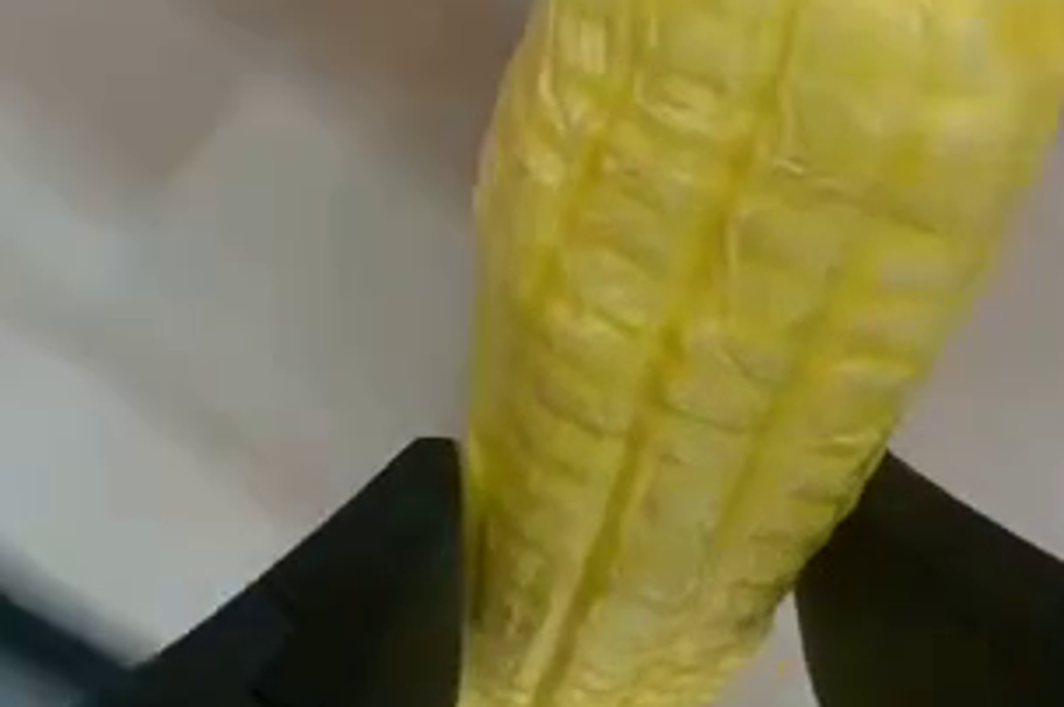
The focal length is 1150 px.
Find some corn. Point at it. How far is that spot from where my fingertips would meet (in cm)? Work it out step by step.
Where the fingertips would meet: at (660, 501), depth ≈ 10.9 cm
Corn: at (799, 61), depth ≈ 6.9 cm
Ahead = object depth - fingertip depth = 6.9 - 10.9 = -4.0 cm
Right of the fingertips ≈ 0.5 cm
Down from the fingertips ≈ -3.3 cm
Distance = sqrt(ahead^2 + right^2 + down^2) = sqrt((-4.0)^2 + 0.5^2 + (-3.3)^2) = 5.2 cm
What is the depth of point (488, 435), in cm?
9.3
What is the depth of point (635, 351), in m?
0.081
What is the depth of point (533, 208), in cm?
8.1
